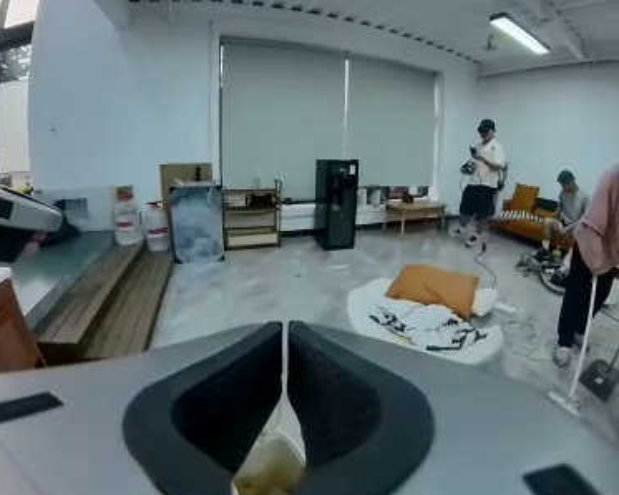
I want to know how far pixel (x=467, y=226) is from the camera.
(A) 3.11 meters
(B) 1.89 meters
A
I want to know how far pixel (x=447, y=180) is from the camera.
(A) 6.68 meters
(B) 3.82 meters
B
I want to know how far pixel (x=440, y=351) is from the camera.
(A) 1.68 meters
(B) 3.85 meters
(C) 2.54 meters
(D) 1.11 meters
D
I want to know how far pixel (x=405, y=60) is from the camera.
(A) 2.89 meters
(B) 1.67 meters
A
